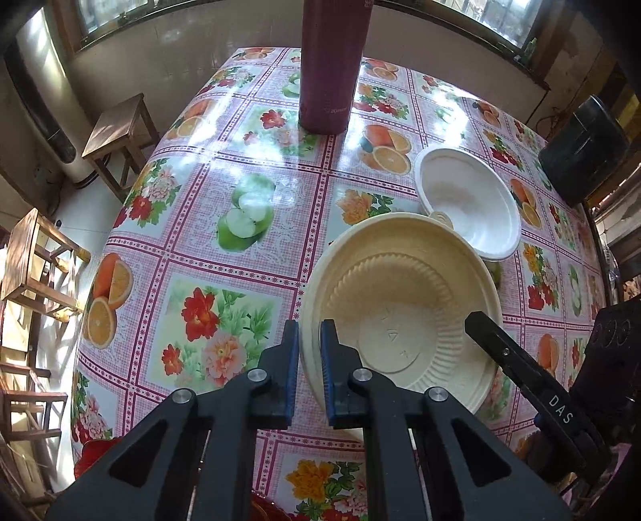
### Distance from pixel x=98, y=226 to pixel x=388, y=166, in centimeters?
Taking depth into account, pixel x=388, y=166 and pixel x=98, y=226 are 149.3 cm apart.

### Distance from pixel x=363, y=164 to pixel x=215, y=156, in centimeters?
Taking depth into account, pixel x=215, y=156 and pixel x=363, y=164 are 16.1 cm apart.

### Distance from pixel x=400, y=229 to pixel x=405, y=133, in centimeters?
Taking depth into account, pixel x=405, y=133 and pixel x=400, y=229 are 20.8 cm apart.

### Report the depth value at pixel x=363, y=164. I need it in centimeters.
Looking through the camera, pixel x=363, y=164 is about 24.9 cm away.

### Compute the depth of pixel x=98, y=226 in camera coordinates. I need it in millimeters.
The depth of pixel x=98, y=226 is 1020 mm.

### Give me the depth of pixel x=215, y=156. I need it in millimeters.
From where the picture was taken, pixel x=215, y=156 is about 238 mm away.

